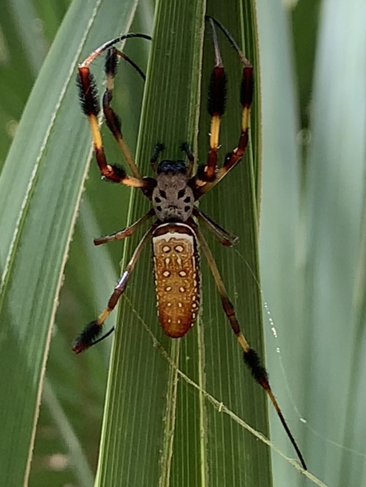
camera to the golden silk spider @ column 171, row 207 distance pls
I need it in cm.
Roughly 15.2 centimeters.
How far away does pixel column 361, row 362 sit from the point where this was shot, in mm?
Roughly 157 millimeters.
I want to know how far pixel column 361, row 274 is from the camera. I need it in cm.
Roughly 16.2 centimeters.
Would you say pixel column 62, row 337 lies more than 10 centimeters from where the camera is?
Yes.
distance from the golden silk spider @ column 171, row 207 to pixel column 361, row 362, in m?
Roughly 0.045 meters.
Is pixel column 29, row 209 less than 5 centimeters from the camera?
No.
